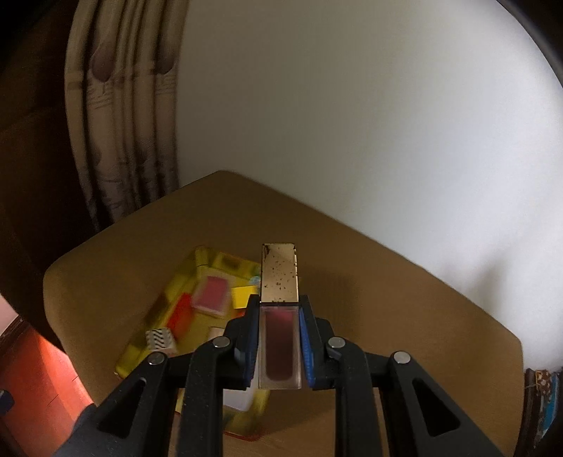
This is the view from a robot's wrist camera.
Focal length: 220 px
<question>Which one is closer to the lens, the lip gloss tube at pixel (280, 338) or the box at pixel (155, 338), in this image?
[A] the lip gloss tube [B] the box</question>
<answer>[A] the lip gloss tube</answer>
<question>Let me know the depth of the spot at pixel (328, 263).
[A] 43.9 centimetres [B] 25.0 centimetres [C] 14.2 centimetres [D] 77.2 centimetres</question>
<answer>[A] 43.9 centimetres</answer>
<question>Which object lies further away from the lens, the spot at pixel (285, 369) or the spot at pixel (131, 329)?
[A] the spot at pixel (285, 369) [B] the spot at pixel (131, 329)</question>
<answer>[B] the spot at pixel (131, 329)</answer>
<question>Camera distance of the spot at pixel (403, 139)?
[A] 36.8 centimetres [B] 69.5 centimetres</question>
<answer>[A] 36.8 centimetres</answer>
